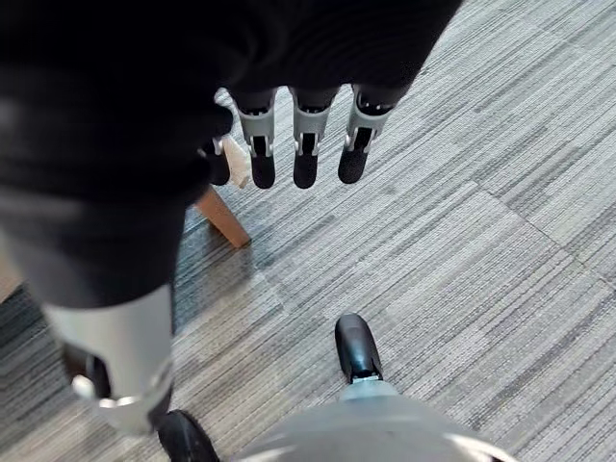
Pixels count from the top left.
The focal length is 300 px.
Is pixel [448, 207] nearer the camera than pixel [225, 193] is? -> Yes
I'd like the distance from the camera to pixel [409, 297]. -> About 58.5 centimetres
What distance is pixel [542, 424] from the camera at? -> About 48.7 centimetres
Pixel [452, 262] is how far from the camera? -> About 59.5 centimetres
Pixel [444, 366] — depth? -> About 53.8 centimetres
